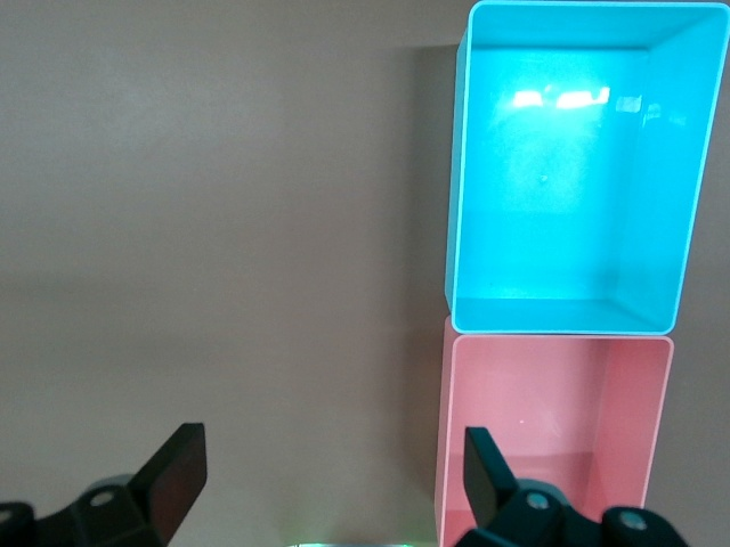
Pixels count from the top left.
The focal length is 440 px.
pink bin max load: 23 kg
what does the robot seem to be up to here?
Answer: Possibly sorting items into bins
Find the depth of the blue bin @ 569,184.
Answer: 53.0 centimeters.
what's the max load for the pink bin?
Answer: 23 kg
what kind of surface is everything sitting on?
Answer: It's a plain, smooth grey surface.
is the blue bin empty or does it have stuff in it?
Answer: The blue bin looks empty.
